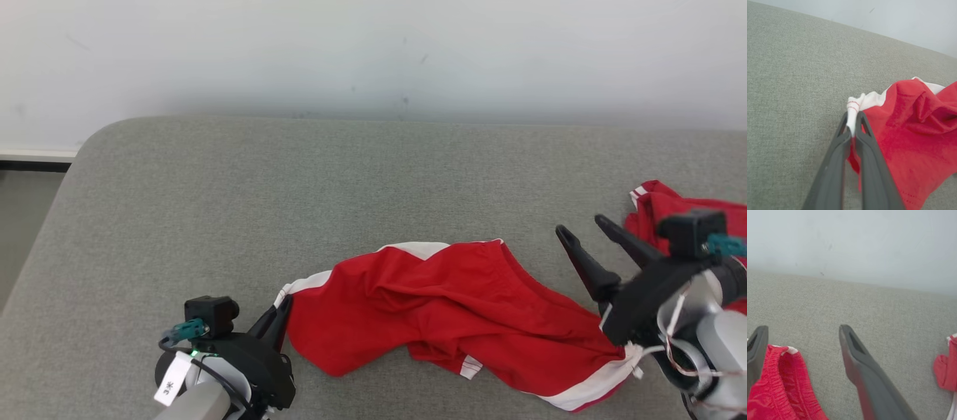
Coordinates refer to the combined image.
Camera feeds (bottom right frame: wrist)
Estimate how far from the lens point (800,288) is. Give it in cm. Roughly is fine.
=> It's about 36 cm away.
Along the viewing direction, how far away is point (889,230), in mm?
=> It's roughly 441 mm from the lens.
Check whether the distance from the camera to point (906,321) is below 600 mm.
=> yes
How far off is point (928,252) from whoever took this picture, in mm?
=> The camera is 460 mm from point (928,252).
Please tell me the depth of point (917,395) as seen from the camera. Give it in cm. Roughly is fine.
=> Approximately 22 cm.
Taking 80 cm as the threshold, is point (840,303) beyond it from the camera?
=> no
